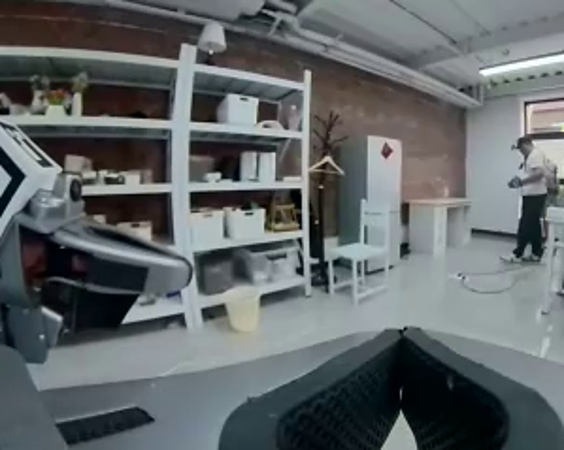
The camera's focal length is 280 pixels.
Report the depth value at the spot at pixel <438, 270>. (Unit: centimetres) About 287.8 cm from the camera.
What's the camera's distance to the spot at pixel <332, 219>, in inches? About 131.9 in.
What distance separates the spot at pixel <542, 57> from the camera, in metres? The camera is 1.853 m from the spot at pixel <542, 57>.
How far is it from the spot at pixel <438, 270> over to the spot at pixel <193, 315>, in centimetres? About 247.1 cm, straight-line.
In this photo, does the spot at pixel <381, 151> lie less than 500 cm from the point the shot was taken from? yes
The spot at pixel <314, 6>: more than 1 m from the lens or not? yes
